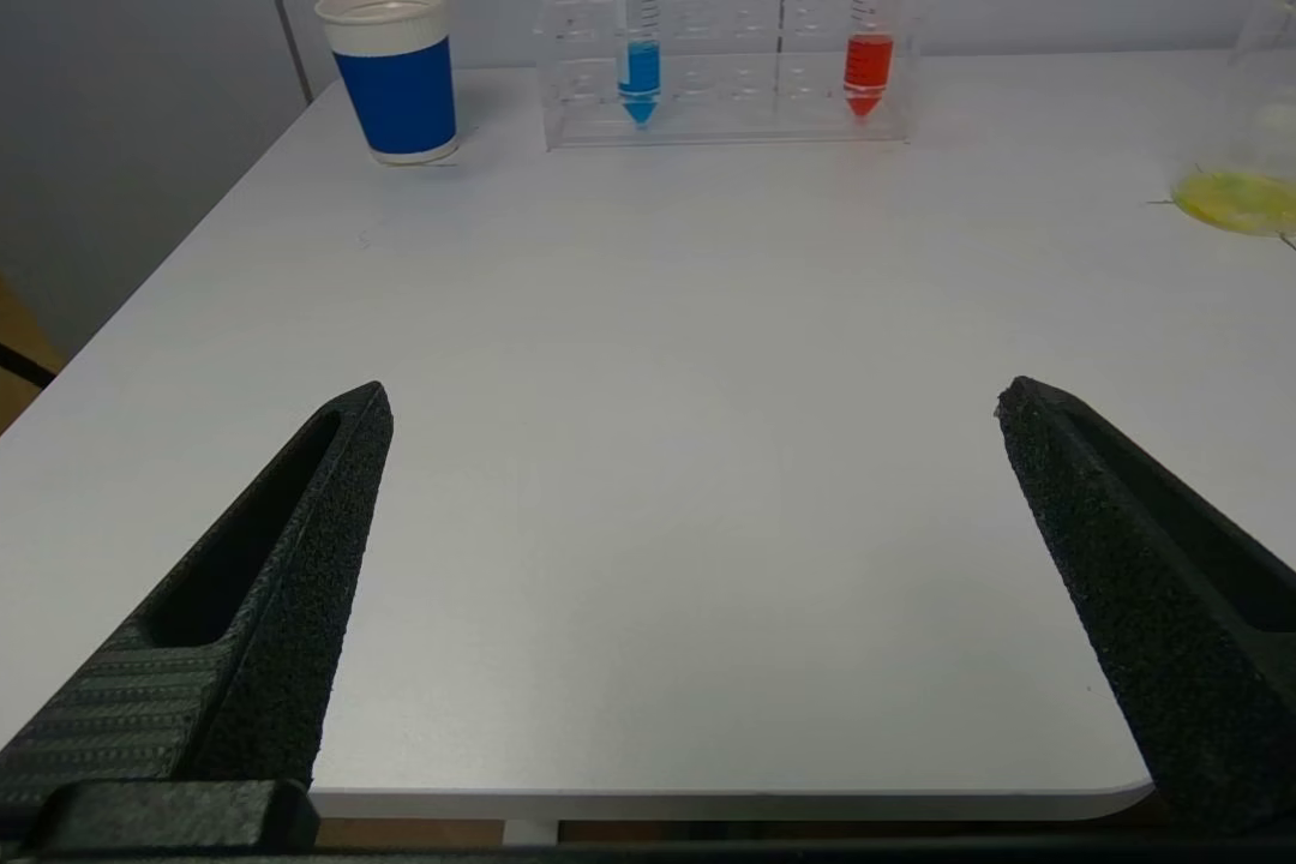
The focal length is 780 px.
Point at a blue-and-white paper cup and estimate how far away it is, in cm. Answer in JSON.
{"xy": [393, 76], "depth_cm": 46.0}
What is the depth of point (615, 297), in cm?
37.9
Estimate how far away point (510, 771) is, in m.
0.21
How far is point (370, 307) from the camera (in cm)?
38.1
